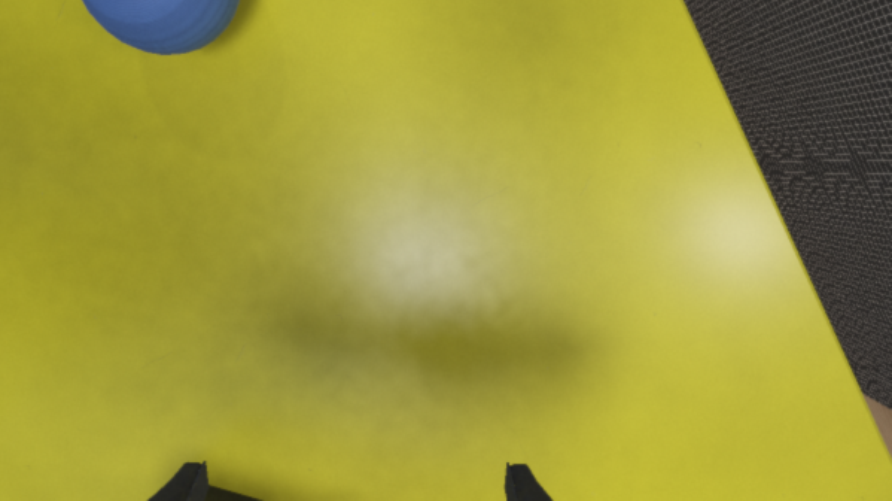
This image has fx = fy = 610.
What planar nudge makes the fingers point straight at the ball at column 161, row 3? Reply in plain English.
Answer:
That's 66 mm to the left and 119 mm up.
Tell me whether the jaws would still fall short of the ball at column 161, row 3 once pushed 40 mm along their axis. (Y/N)
Answer:
Y
I'm aiming for the point at column 328, row 148: left or right from here? Reply in plain English.
Answer:
Left, I think.
What is the fingertip distance to the point at column 402, row 12? Reply in plain English.
Answer:
173 mm, roughly.
What vertical offset, in the gripper frame, lies between the point at column 328, row 148 and the gripper's approach axis? Reply in plain English.
Answer:
Estimate: 63 mm up.
Report the distance the point at column 328, row 148 lies ahead of the fingertips along the gripper's heading. Reply in plain English.
Answer:
Roughly 117 mm.
